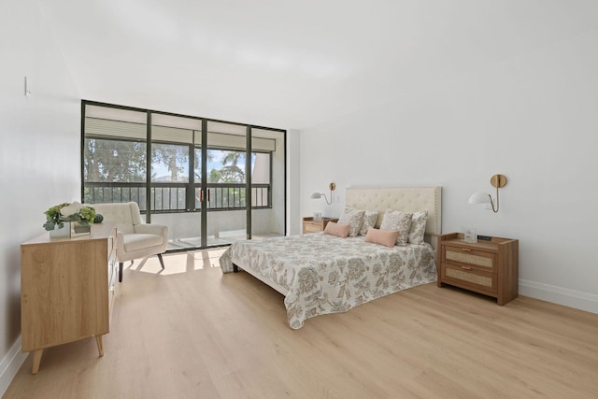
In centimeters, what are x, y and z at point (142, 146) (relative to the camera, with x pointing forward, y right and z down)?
(498, -273, -93)

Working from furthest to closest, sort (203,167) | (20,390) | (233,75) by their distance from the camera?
(203,167) > (233,75) > (20,390)

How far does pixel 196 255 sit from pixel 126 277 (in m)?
1.34

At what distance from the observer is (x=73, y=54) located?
301 centimetres

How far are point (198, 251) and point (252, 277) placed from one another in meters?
1.98

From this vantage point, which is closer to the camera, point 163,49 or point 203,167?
point 163,49

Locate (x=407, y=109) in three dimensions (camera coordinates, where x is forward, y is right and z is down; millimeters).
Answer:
(4188, 1597, -1316)

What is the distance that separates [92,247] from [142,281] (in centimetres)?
193

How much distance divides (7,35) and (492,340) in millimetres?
3863

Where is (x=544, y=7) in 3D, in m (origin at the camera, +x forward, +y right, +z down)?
(2.26, 1.94, -1.52)

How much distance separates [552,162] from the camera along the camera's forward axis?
2.86 m

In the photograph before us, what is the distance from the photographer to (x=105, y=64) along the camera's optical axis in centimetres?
322

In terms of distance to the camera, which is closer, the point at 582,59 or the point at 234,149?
the point at 582,59

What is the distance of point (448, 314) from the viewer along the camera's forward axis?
8.70 ft

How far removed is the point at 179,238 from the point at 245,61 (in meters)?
3.59

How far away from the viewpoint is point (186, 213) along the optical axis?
5.42 meters

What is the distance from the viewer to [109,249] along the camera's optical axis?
218 cm

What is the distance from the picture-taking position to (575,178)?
8.96ft

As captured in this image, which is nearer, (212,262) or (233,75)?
(233,75)

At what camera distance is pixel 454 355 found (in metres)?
1.98

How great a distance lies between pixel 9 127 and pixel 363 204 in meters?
4.16

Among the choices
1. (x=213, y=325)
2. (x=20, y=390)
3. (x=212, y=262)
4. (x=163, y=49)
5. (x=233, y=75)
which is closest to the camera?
(x=20, y=390)

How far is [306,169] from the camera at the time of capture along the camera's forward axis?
633 centimetres
